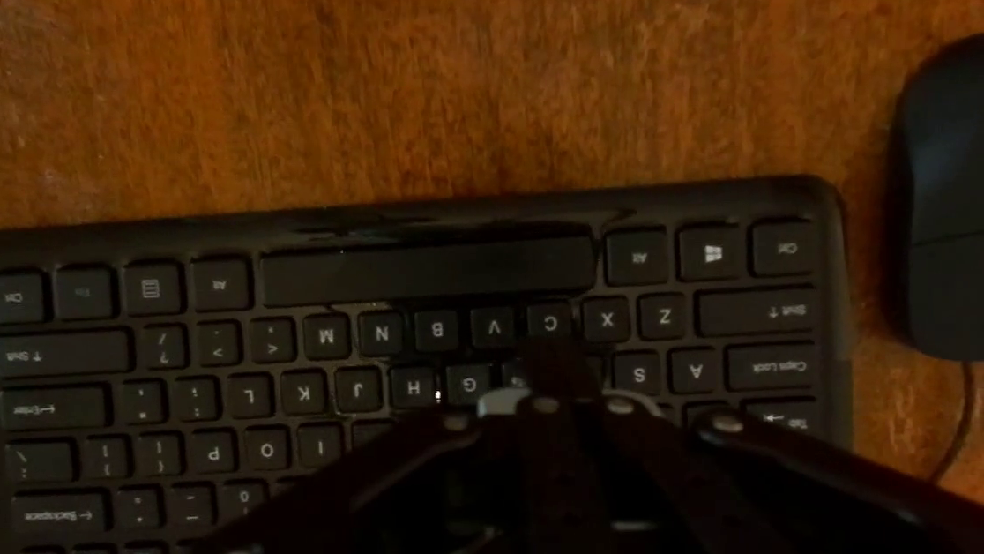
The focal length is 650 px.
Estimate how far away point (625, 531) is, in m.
0.095
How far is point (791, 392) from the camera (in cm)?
21.7
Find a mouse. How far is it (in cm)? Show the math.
Pixel: (949, 204)
Opposite edges: (935, 56), (935, 356)
Size in pixels = 356 - 56 = 300 px
True size ≈ 9.9 cm
Distance = focal length * true size / size in pixels = 650 * 9.9 / 300 = 21.4 cm
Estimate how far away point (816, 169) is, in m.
0.223
